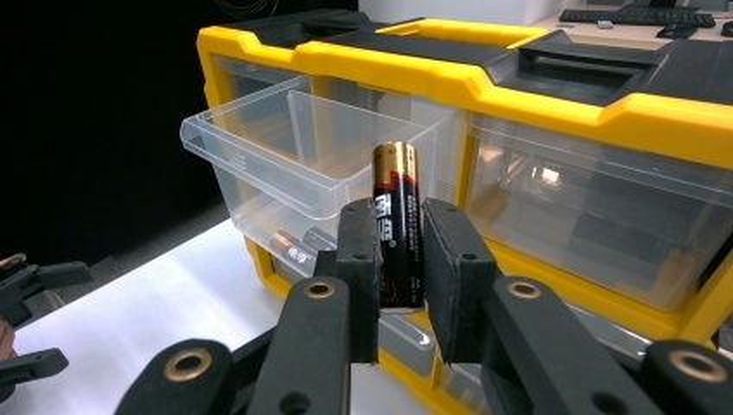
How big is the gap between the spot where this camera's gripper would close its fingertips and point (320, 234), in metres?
0.078

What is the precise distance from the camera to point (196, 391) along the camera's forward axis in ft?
0.166

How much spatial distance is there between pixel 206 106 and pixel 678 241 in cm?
147.6

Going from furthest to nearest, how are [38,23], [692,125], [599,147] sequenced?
[38,23] > [599,147] > [692,125]

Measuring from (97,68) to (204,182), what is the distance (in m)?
0.551

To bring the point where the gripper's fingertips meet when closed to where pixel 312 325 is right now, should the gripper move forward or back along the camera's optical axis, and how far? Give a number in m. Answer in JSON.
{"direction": "back", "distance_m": 0.052}

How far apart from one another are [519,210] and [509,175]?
0.84 inches

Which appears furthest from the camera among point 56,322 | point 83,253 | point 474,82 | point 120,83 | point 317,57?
point 83,253

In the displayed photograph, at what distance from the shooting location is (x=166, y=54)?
1211 mm

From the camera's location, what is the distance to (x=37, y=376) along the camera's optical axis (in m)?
0.283

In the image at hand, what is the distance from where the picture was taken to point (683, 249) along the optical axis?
162 mm

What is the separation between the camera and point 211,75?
33.3 centimetres

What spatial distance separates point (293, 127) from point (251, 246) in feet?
0.794

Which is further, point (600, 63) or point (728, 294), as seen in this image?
point (600, 63)

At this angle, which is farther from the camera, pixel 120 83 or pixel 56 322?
pixel 120 83

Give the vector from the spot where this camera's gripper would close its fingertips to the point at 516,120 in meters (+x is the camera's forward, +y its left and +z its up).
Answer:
(0.060, -0.061, 0.047)

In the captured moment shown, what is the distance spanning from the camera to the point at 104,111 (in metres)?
1.143

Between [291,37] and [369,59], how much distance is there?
0.124 meters

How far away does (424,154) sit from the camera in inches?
7.15

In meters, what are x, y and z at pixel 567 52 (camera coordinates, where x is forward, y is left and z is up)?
(0.207, -0.112, 0.086)

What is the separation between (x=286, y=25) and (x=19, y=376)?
343mm

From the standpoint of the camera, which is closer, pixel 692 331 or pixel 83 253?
pixel 692 331

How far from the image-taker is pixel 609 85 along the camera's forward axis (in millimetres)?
184

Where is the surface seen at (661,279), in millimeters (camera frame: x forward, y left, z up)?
(174, -138, -34)

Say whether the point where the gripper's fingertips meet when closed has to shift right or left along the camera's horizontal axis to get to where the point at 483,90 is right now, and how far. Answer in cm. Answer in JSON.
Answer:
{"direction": "right", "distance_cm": 4.8}

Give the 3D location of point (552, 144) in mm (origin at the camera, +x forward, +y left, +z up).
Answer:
(169, -85, 28)

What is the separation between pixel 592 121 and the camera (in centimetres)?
15.3
